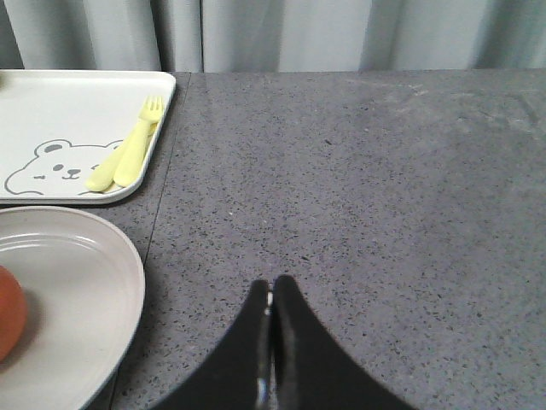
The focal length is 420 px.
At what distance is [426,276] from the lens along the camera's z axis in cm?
32.2

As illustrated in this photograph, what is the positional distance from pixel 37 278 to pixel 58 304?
33 millimetres

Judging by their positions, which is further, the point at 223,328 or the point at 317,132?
the point at 317,132

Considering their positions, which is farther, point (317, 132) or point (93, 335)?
point (317, 132)

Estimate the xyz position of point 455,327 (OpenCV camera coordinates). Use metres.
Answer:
(0.125, 0.090, 0.287)

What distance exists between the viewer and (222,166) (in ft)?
1.41

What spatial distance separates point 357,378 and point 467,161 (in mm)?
426

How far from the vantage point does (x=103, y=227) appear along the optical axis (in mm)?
320

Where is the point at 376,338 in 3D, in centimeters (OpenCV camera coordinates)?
(7.0, 9.5, 27.9)

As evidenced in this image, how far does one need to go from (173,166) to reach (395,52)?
15.69 inches

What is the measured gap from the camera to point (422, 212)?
37.9cm

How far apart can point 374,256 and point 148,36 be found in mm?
441

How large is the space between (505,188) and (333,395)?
408mm

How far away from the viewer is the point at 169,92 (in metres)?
0.54

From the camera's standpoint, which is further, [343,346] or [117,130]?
[117,130]

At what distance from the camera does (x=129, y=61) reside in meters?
0.60

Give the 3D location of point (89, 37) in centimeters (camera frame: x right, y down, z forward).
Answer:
(-25.5, -22.2, 59.5)

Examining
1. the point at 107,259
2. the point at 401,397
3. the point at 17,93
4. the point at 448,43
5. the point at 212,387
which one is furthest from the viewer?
the point at 448,43

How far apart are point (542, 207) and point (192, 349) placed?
0.33 meters

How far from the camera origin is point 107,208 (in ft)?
1.24

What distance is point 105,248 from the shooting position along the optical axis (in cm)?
31.9

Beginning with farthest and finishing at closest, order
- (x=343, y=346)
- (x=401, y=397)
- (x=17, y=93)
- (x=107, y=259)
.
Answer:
(x=17, y=93) > (x=107, y=259) > (x=343, y=346) > (x=401, y=397)

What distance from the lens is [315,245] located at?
0.34 meters
